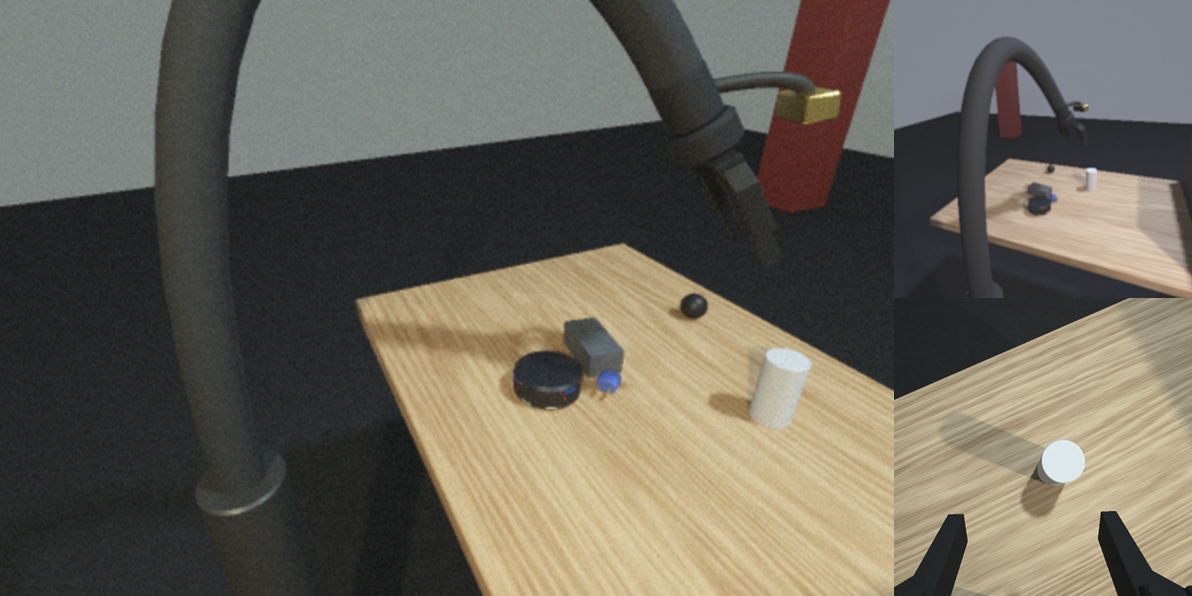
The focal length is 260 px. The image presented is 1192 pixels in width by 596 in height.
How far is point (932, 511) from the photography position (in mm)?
309

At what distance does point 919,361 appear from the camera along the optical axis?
1.102 metres

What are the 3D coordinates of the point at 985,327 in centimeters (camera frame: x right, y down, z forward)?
(-25.7, -53.3, 115.2)

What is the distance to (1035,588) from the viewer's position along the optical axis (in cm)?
30.1

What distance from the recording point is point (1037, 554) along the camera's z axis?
30.9 centimetres

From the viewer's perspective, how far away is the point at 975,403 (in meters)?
0.338

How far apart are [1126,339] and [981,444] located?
0.251 metres

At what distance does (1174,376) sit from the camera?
36.5 centimetres

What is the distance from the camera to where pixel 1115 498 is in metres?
0.328

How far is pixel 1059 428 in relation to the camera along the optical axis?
340 millimetres

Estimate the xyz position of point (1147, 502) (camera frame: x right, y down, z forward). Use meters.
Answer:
(0.134, 0.071, 0.330)

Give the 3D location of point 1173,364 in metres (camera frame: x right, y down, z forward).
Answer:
(0.182, -0.114, 0.368)

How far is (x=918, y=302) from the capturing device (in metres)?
1.151
